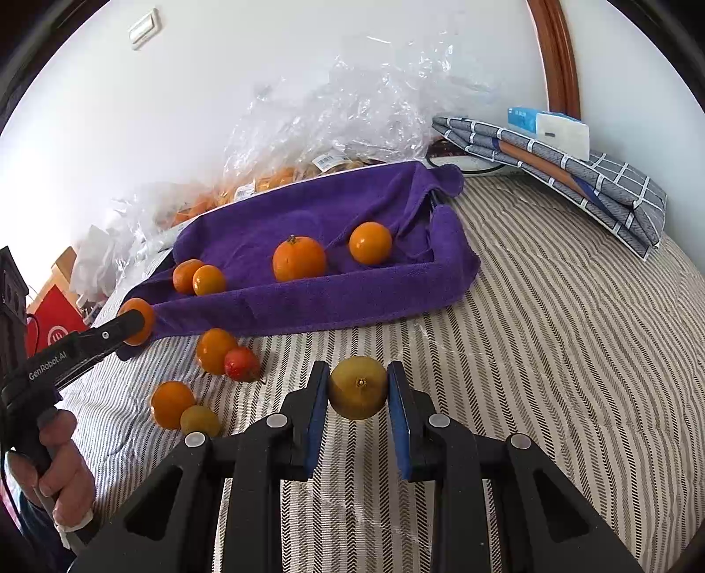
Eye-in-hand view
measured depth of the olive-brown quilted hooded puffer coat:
olive-brown quilted hooded puffer coat not visible
depth to the point at (295, 483):
4.4in
lens-to-point at (403, 465) distance:
2.7in
orange pixel:
(215, 351)
the point at (282, 174) to the small yellow-green fruit at (358, 388) straight line:
15.8in
camera-to-small red fruit distance:
6.2in
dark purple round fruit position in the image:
dark purple round fruit not found
